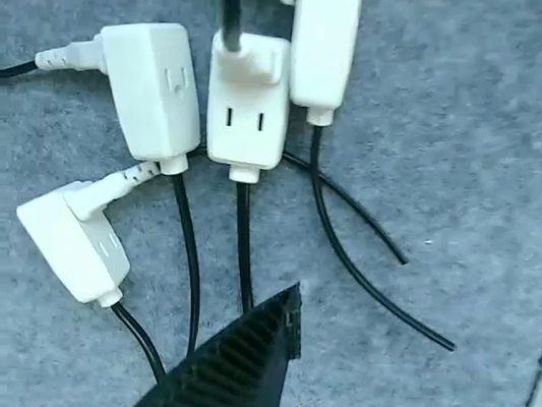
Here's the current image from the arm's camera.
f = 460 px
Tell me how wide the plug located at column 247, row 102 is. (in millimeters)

29 millimeters or so.

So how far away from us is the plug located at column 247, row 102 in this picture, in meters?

About 0.170 meters.

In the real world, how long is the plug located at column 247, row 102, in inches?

I'd say 2.2 inches.

